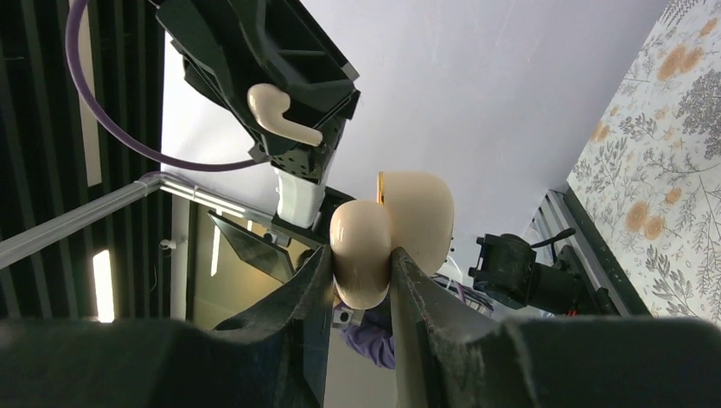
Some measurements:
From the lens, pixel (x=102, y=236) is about 95.3 in away.
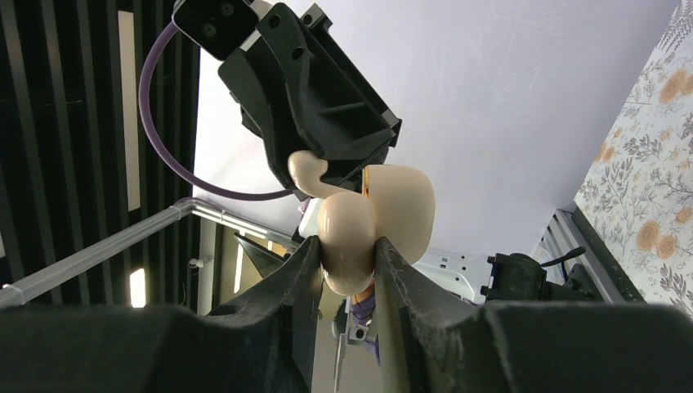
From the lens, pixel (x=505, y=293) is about 19.0 in away.
